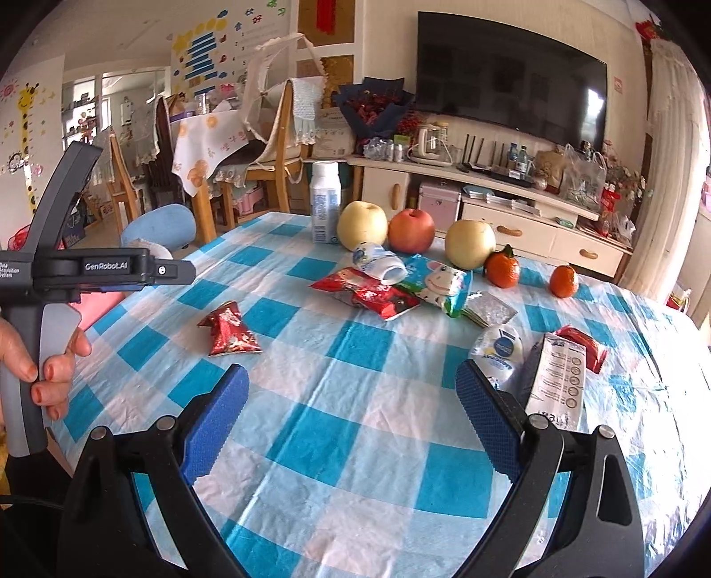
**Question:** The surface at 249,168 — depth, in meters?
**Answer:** ~1.318m

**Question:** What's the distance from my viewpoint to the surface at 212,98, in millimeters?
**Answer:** ~1125mm

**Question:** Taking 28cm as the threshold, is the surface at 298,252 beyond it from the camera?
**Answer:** yes

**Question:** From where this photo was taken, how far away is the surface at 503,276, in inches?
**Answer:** ~13.7in

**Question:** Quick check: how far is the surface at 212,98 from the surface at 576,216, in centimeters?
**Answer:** ~215.8cm

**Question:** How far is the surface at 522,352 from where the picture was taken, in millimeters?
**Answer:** ~236mm

